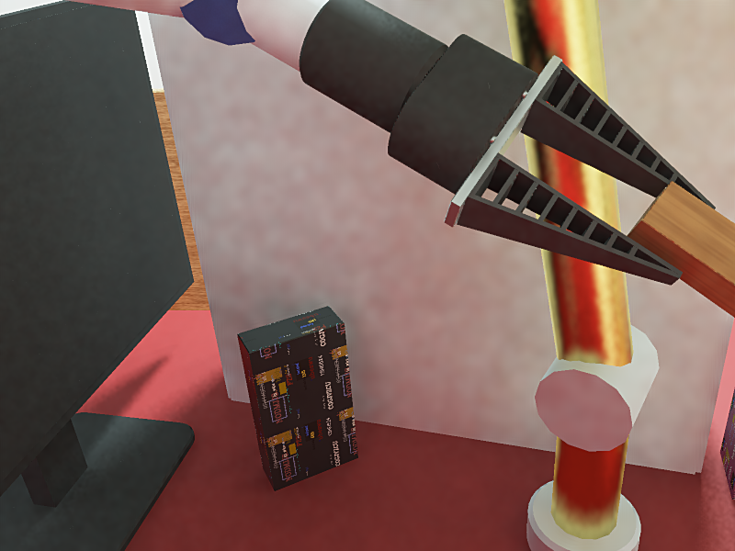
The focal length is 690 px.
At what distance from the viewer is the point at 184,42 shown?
24.30 inches

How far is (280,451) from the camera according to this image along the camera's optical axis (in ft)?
2.195

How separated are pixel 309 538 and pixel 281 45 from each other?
1.465 feet

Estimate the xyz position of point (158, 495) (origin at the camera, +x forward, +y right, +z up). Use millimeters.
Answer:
(688, -208, -219)

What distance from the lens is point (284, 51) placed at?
38.1 cm

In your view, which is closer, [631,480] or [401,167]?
[401,167]

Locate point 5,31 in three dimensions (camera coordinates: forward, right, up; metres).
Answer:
(0.571, -0.298, 0.201)

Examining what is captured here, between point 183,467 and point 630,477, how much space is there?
1.480 ft

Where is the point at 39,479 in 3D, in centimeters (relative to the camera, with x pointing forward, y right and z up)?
(66.0, -31.2, -19.5)

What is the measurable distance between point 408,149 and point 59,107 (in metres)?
0.425

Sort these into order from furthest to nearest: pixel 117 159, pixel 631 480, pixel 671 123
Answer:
pixel 117 159
pixel 631 480
pixel 671 123

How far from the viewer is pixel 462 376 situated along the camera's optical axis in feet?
2.291

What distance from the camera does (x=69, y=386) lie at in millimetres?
672

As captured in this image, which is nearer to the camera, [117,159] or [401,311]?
[401,311]

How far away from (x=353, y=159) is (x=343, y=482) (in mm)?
319

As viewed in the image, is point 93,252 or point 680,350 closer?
point 680,350

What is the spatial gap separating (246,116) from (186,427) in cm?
35.3

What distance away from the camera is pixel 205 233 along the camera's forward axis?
0.713m

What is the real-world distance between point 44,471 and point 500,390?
0.446 meters

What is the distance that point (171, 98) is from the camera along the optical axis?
0.649 metres

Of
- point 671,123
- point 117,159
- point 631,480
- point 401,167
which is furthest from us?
point 117,159

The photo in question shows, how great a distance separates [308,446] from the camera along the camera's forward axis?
26.87 inches

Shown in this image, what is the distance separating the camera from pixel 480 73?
0.357 m
